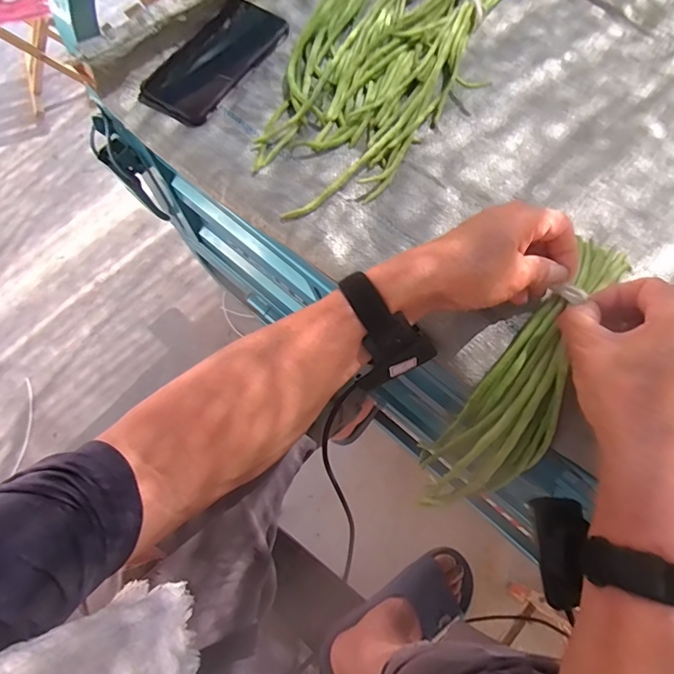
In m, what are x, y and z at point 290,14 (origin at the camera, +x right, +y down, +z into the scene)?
(-0.054, -0.373, 0.524)

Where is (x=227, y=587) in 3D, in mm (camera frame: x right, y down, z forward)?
(-100, 229, 413)

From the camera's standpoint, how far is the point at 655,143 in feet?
1.548

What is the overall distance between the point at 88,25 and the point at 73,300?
1.028 m

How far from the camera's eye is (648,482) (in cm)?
26.9

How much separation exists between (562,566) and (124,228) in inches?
58.49

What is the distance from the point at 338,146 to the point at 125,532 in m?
0.387

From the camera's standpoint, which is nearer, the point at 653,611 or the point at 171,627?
the point at 653,611

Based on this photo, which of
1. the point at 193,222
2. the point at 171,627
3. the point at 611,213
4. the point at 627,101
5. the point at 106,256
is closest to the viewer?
the point at 171,627

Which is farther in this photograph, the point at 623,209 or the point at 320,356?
the point at 623,209

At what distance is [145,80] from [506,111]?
1.272 feet

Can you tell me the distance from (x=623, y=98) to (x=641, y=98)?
0.019 meters

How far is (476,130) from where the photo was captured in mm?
477

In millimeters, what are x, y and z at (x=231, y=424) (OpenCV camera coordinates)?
(-69, 57, 297)

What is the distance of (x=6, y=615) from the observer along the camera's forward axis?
207 mm

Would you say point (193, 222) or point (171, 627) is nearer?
point (171, 627)

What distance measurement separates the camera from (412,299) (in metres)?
0.316

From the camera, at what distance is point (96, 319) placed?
4.349 feet

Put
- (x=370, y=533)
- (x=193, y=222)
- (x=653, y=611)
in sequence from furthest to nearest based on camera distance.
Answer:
(x=370, y=533) > (x=193, y=222) > (x=653, y=611)

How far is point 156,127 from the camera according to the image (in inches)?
18.19

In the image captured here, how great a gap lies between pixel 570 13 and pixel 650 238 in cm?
32.2

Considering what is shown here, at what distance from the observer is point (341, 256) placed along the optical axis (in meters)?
0.417

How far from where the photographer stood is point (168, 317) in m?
1.333
